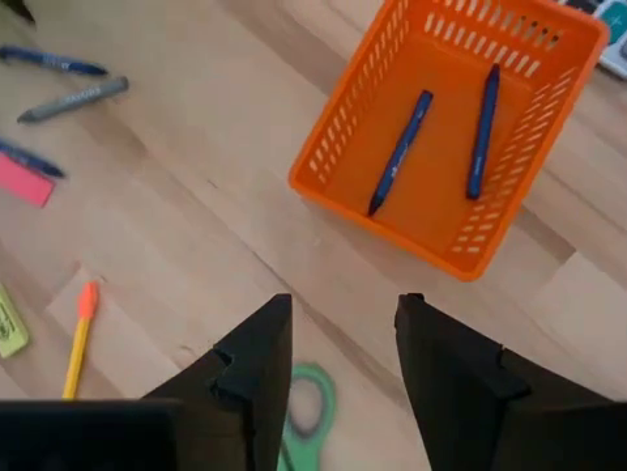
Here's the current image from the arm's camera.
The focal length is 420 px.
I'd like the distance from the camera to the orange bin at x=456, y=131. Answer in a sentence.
The photo places the orange bin at x=456, y=131 at a depth of 0.276m.
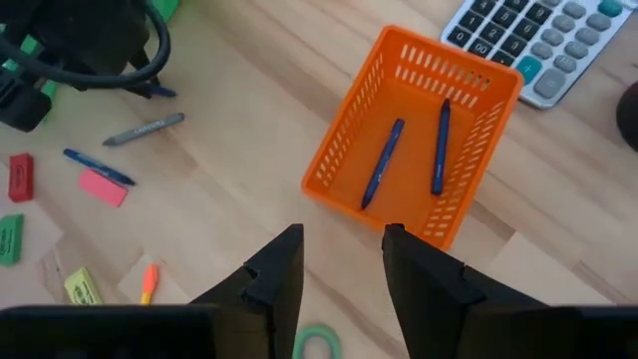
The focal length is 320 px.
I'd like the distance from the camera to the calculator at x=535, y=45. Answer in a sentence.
The photo places the calculator at x=535, y=45 at a depth of 0.279m.
